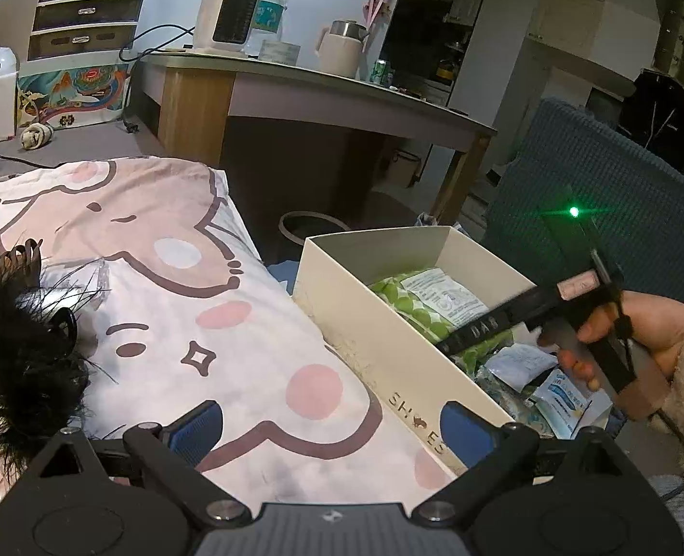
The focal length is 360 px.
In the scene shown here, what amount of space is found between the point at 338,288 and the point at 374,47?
64.64 inches

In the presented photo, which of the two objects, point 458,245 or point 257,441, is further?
point 458,245

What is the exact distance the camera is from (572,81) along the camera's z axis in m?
2.009

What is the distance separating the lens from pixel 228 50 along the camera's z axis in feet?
2.087

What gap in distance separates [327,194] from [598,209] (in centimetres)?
157.4

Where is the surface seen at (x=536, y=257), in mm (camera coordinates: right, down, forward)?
(305, -40, 501)

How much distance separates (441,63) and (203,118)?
256.7cm

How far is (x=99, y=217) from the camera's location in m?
0.373

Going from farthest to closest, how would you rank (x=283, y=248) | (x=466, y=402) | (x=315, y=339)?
1. (x=283, y=248)
2. (x=315, y=339)
3. (x=466, y=402)

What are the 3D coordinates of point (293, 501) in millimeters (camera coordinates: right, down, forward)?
(-29, 132, 181)

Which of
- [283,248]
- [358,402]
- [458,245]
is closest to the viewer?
[358,402]

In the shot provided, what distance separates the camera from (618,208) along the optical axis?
38.4 cm

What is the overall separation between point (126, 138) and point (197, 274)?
59.2 cm

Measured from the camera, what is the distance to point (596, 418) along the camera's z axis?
1.021ft

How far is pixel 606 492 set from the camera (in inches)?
1.93

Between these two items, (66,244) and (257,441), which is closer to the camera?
(257,441)

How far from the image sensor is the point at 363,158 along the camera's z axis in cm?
179.0

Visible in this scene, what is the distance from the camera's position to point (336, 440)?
8.86 inches

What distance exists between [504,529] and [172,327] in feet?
0.922

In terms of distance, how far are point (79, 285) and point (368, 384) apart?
0.282m

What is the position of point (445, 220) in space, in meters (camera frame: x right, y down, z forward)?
(0.429, -0.245, 1.436)

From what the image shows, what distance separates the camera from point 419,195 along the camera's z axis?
2767 mm

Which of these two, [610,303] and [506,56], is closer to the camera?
[610,303]
